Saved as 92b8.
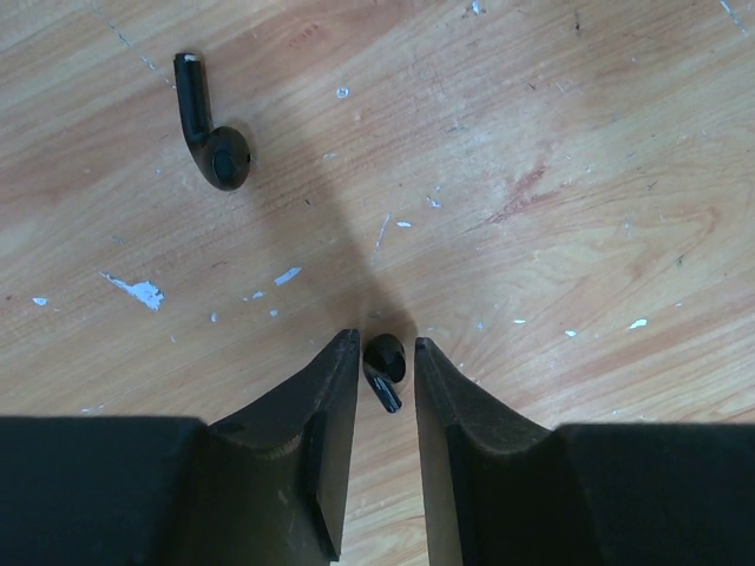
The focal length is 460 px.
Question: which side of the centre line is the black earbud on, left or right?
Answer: Left

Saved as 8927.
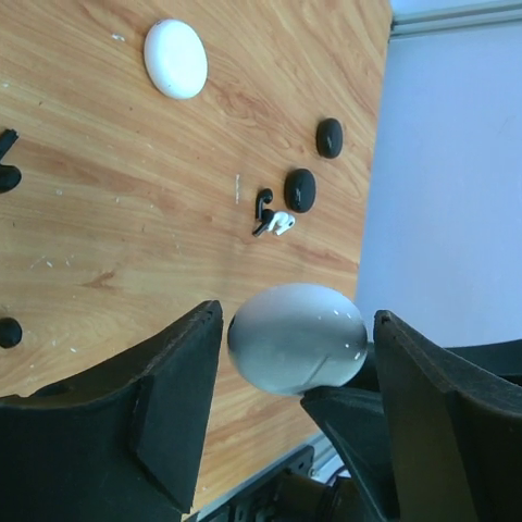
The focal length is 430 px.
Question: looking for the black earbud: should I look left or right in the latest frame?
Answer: Left

